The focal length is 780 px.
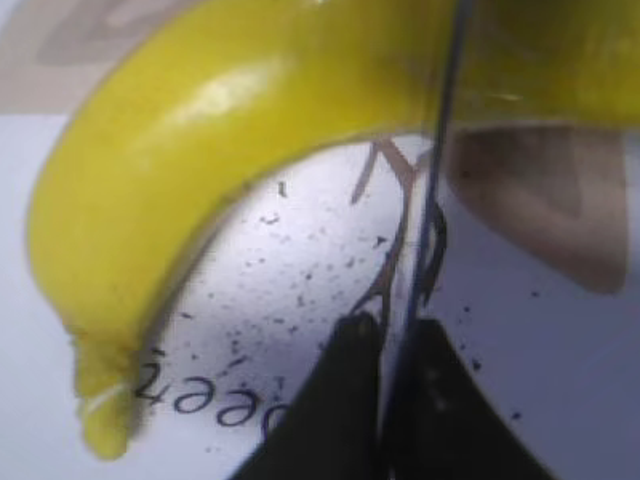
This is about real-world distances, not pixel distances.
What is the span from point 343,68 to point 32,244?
61mm

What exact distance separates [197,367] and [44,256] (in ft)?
0.145

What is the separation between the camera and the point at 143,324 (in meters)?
0.148

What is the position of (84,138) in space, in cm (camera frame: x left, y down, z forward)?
(4.0, -1.7, 13.5)

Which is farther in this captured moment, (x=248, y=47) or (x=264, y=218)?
(x=264, y=218)

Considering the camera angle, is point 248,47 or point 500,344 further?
point 500,344

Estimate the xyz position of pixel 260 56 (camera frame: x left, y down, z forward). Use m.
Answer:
(0.010, -0.030, 0.130)

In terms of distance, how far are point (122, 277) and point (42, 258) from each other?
0.046ft

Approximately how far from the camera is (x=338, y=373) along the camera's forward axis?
10.0 cm

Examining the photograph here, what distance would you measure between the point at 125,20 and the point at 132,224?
5.0 cm

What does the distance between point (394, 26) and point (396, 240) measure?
4.8cm

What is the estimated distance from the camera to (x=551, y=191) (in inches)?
6.08

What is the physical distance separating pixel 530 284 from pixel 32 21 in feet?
0.377

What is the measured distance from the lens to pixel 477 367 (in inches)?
6.42

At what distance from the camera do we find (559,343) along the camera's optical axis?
0.526 ft

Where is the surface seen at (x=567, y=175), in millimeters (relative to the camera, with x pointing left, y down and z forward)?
(-49, -13, 154)

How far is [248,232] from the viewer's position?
164 mm

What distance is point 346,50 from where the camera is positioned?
128 mm

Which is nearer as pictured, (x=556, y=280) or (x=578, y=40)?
(x=578, y=40)

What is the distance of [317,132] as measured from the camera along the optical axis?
129 millimetres

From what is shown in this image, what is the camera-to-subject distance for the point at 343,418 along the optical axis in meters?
0.090
